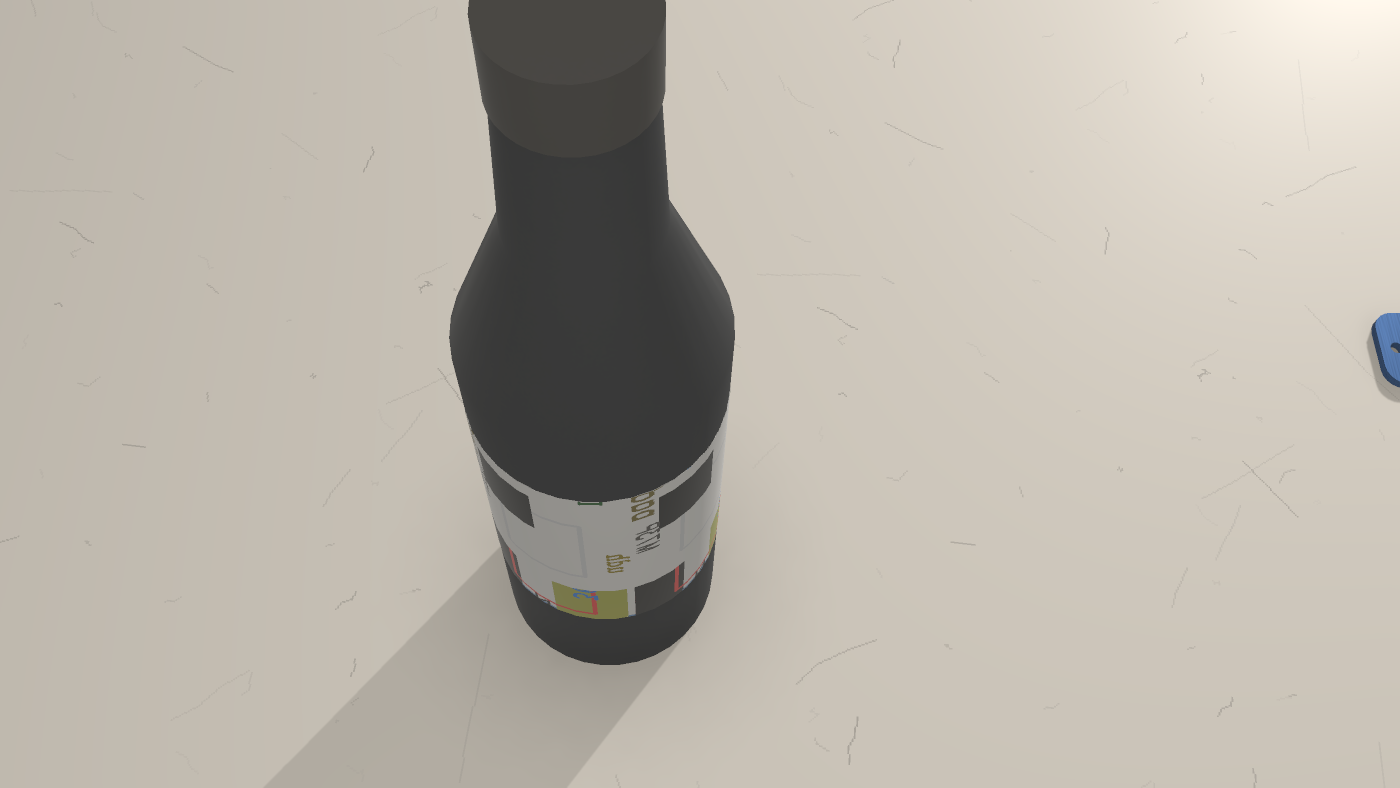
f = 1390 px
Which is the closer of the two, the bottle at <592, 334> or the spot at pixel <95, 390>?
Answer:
The bottle at <592, 334>
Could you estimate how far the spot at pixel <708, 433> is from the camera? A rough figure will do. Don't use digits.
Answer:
Thirty centimetres
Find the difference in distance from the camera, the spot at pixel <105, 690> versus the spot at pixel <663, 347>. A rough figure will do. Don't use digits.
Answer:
Thirteen centimetres
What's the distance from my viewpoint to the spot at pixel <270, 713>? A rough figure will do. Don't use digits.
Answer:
Thirty-nine centimetres
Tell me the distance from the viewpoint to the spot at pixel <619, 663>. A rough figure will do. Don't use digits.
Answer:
Forty centimetres
